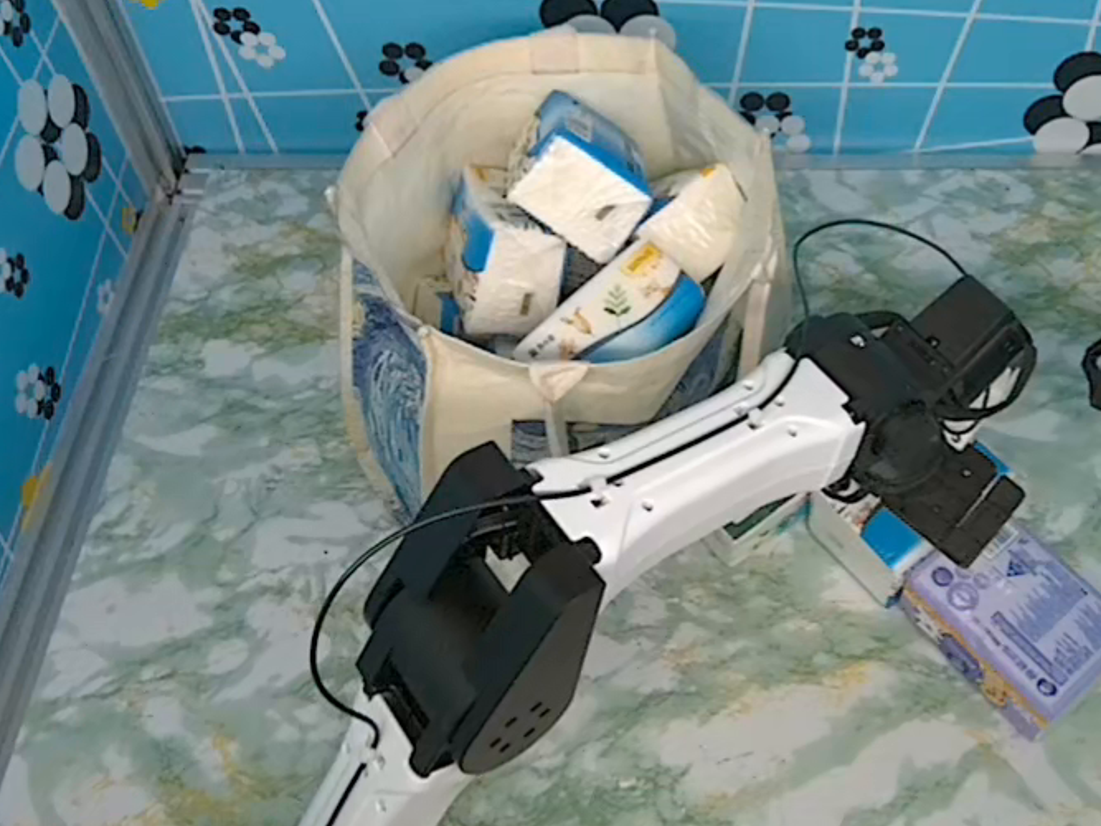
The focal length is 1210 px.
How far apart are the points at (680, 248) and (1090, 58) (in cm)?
51.8
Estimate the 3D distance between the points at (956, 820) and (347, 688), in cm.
44.5
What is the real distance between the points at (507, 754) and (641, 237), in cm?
40.5
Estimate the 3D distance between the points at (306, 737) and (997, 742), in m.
0.496
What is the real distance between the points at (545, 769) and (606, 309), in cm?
32.9
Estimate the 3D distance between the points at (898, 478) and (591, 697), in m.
0.307
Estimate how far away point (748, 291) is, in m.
0.800
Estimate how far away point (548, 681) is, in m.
0.534
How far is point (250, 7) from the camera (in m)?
1.139
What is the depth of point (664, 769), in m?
0.859
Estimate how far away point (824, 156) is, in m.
1.277
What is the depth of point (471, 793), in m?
0.847
